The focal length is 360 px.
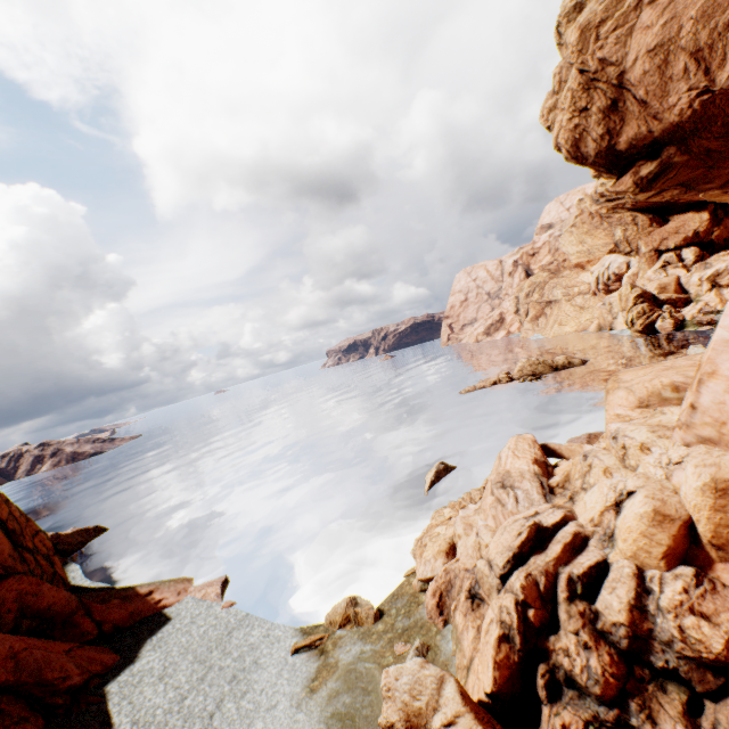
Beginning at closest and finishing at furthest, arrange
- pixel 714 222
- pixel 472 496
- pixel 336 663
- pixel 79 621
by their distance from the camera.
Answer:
pixel 336 663, pixel 472 496, pixel 79 621, pixel 714 222

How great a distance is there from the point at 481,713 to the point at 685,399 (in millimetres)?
8996

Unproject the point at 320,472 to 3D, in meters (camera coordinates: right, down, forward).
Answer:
(-4.48, 10.99, 37.22)

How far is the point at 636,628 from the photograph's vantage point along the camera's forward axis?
850cm

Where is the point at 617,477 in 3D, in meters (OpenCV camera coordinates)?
(7.48, 3.35, 10.76)

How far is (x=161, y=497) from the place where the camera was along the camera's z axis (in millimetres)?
45750

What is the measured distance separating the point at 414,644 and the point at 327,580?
767cm

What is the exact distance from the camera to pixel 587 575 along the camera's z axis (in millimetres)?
9539

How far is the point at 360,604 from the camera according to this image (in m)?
16.3

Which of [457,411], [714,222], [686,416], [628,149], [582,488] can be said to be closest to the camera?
[686,416]

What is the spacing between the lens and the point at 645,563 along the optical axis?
29.6ft

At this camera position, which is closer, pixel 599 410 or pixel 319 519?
pixel 319 519

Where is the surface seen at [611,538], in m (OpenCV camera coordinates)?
(6.74, 4.75, 9.96)

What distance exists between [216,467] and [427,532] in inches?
1715

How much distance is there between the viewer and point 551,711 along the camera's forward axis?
8.63m

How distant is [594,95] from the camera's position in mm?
31578

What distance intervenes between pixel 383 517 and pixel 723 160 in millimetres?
38841

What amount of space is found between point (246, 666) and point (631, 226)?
87709 mm

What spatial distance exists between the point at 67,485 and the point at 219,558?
72758 mm

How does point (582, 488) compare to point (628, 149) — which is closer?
point (582, 488)

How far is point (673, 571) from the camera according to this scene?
8680 mm

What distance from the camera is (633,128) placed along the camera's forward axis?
30234mm
